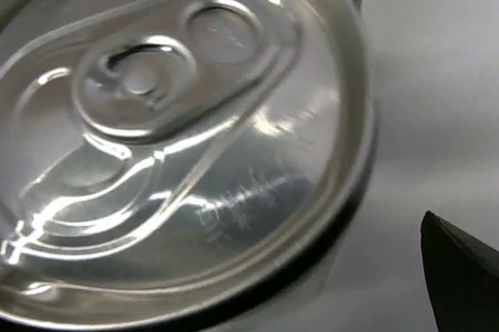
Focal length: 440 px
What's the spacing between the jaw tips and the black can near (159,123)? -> 7.7 centimetres.
